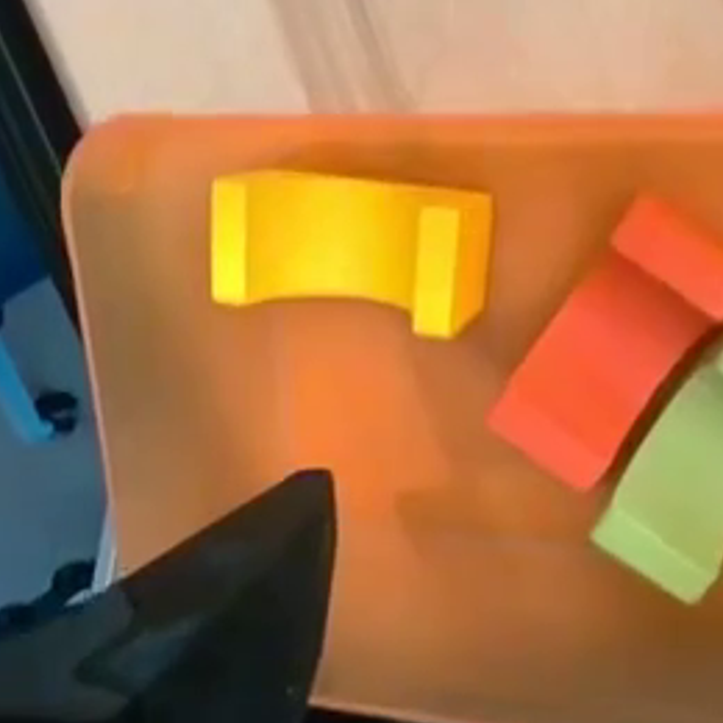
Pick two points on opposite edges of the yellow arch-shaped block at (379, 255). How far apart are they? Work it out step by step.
Real span ≈ 6.4 cm
Edge pixels: (212, 237), (488, 268)
Apparent span = sqrt((488 - 212)^2 + (268 - 237)^2) = 278 px
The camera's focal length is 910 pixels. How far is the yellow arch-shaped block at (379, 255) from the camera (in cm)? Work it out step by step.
Distance from the camera = focal length * real span / apparent span = 910 * 6.4 / 278 = 20.9 cm
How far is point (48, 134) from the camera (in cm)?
25.1
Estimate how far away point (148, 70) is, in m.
0.241
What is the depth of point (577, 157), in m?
0.216
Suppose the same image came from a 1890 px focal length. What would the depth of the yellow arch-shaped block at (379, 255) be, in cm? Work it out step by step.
Distance from the camera = focal length * real span / apparent span = 1890 * 6.4 / 278 = 43.5 cm
